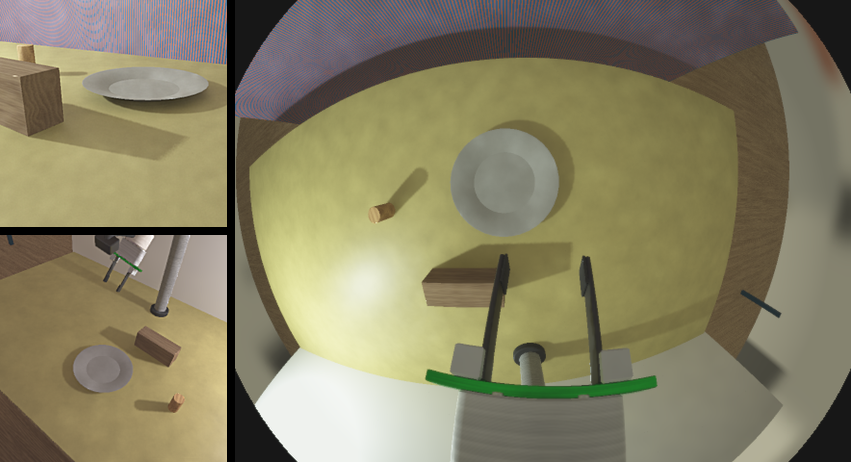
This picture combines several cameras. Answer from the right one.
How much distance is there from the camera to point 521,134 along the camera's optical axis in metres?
0.368

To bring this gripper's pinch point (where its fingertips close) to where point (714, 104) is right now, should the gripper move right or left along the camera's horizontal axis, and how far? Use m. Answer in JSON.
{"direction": "right", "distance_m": 0.540}

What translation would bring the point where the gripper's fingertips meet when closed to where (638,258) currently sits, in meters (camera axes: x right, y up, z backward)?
(0.241, -0.049, -0.360)

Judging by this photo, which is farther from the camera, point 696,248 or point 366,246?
point 696,248

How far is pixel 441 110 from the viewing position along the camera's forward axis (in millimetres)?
345

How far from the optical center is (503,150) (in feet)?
1.251

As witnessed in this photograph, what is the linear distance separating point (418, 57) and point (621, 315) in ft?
3.591

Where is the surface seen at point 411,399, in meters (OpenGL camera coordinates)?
(-0.431, -0.554, -0.431)

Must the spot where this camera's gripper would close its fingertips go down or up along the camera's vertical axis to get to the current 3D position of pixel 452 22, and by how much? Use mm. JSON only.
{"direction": "up", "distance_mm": 621}

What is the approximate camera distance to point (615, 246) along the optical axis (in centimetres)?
47.1

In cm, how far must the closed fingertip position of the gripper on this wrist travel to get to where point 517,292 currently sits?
36.0

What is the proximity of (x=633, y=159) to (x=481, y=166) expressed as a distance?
327 mm

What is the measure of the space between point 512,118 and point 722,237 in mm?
734

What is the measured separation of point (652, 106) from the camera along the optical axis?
0.400 m

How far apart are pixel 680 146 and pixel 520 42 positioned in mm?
622

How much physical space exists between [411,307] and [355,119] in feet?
1.606

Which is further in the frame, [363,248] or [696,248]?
[696,248]

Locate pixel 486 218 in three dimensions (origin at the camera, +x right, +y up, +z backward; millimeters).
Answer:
(-111, 26, -403)

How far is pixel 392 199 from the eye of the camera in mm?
372

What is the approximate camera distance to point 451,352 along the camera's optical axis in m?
0.485

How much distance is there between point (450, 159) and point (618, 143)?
0.356m

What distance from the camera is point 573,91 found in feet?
1.221

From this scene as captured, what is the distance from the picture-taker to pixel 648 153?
1.402 ft

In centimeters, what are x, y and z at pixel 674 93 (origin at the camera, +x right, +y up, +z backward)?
(34.9, 36.4, -39.6)
